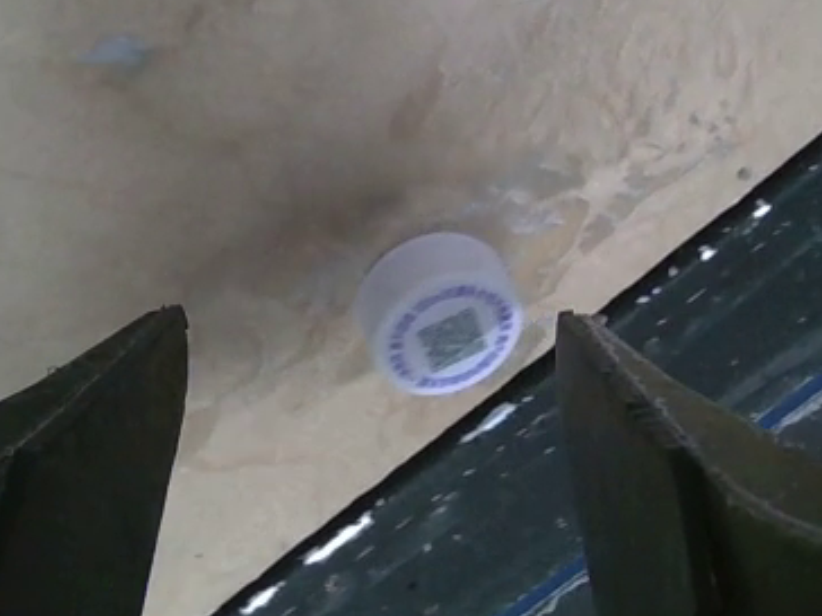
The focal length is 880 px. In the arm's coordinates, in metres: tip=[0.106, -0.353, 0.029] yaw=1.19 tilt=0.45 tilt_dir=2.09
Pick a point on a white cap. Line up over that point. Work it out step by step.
White cap: at (439, 312)
Spot straight below the gripper: (344, 272)
Error right in the picture: about 0.014 m
Error up in the picture: about -0.003 m
Picture right, in the arm's axes = (cos(yaw), sin(yaw)) = (cos(1.19), sin(1.19)) = (0.372, 0.928)
Picture up, in the arm's axes = (-sin(yaw), cos(yaw)) = (-0.928, 0.372)
Move = error right * picture right + error up * picture up = 0.014 * (0.372, 0.928) + (-0.003) * (-0.928, 0.372) = (0.008, 0.012) m
Goal = tip + move = (0.106, -0.353) + (0.008, 0.012) = (0.114, -0.341) m
Distance to move = sqrt(0.008^2 + 0.012^2) = 0.014 m
Lined up before moving (within 0.02 m)? 0.014 < 0.02, so yes
